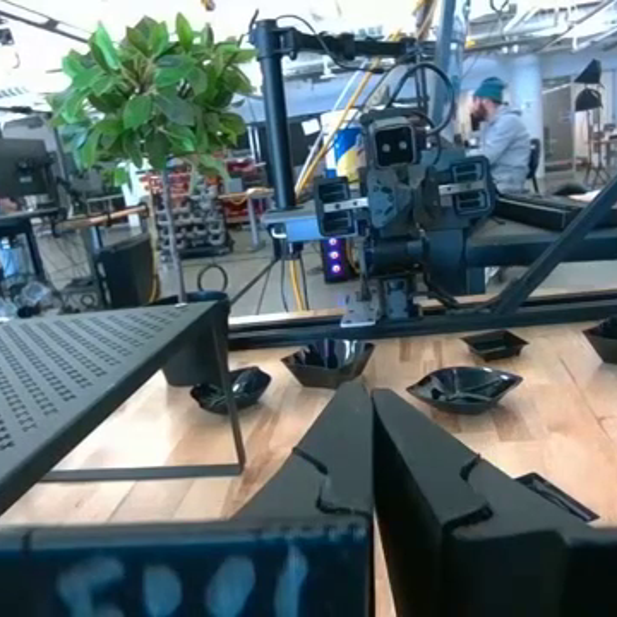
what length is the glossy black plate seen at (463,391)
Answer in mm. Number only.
115
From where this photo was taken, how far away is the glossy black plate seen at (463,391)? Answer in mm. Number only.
639
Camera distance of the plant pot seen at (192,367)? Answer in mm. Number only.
728
